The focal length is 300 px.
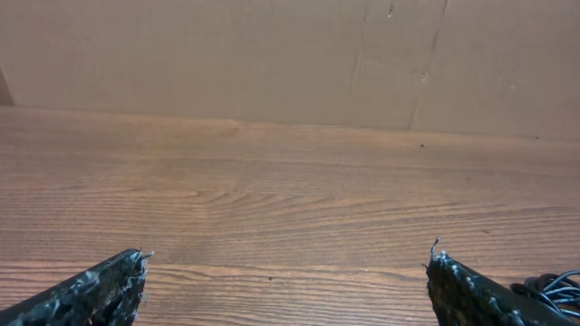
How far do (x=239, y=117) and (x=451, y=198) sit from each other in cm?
41.6

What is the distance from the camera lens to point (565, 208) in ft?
1.405

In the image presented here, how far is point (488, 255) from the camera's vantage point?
33.5 centimetres

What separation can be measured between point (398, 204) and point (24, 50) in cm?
70.4

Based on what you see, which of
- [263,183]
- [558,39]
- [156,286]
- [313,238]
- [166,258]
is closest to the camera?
[156,286]

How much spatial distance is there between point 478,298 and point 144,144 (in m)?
0.520

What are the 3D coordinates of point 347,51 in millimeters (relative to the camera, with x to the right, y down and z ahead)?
(107, -213, 557)

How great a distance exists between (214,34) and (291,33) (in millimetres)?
140

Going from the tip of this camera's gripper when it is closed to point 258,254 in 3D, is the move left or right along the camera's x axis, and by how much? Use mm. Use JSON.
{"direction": "left", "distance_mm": 33}

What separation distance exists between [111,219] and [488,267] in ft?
1.397

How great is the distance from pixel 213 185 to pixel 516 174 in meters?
0.508

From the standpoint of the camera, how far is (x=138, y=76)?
1.855 feet

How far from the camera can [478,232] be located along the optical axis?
0.368 meters

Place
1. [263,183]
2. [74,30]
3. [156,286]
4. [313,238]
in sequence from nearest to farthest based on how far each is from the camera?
[156,286] < [313,238] < [263,183] < [74,30]

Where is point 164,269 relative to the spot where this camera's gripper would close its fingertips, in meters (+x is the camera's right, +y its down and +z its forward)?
(-0.122, 0.070, 0.190)

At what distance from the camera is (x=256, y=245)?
321 millimetres

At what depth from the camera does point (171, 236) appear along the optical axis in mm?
322

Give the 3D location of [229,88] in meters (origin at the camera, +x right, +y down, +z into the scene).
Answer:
(-0.121, -0.149, 0.583)

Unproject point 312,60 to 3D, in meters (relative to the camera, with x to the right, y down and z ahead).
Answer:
(0.040, -0.198, 0.563)

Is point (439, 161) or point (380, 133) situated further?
point (380, 133)

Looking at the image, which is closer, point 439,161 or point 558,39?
point 439,161

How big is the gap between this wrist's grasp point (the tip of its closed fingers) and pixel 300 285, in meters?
0.205

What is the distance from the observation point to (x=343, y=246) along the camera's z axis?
0.330 metres

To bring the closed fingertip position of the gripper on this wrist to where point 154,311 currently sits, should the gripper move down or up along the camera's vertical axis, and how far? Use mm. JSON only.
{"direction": "down", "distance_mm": 92}

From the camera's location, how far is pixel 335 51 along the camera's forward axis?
556 millimetres

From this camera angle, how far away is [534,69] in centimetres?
59.0
